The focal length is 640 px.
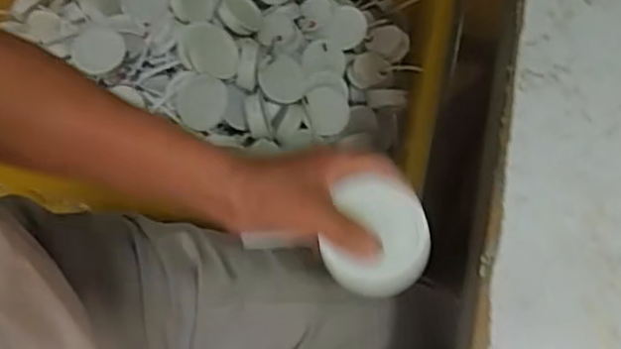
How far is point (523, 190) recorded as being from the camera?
43.7 cm

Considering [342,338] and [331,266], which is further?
[342,338]

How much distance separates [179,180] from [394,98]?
61.1 cm

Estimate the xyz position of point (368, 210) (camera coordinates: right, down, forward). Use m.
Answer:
(0.038, 0.024, 0.425)

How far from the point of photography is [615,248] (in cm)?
42.3

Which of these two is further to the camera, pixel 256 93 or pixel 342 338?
pixel 256 93

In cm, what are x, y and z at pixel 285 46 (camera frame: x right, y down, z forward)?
(-3.6, -18.4, 92.0)

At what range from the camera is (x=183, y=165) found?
15.91 inches

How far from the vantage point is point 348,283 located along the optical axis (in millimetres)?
420

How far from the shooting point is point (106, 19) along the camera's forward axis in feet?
3.017

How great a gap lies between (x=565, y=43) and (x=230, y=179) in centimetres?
26.8

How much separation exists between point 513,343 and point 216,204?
20.8 centimetres

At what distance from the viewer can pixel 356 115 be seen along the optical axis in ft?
3.286

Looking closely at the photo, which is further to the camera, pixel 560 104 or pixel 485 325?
pixel 560 104

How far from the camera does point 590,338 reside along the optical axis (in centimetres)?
40.3

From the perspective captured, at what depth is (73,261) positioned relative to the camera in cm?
50.3

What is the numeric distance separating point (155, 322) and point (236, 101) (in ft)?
1.389

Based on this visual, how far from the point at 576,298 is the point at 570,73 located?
0.164 m

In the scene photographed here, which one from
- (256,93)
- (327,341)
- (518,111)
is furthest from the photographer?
(256,93)

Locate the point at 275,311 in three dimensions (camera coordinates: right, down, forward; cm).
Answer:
(-2.9, 11.4, 53.5)

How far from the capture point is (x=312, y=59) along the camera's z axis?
3.300ft

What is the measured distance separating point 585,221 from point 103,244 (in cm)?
35.5

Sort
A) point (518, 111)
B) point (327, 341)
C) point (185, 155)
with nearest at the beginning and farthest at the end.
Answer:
point (185, 155)
point (518, 111)
point (327, 341)
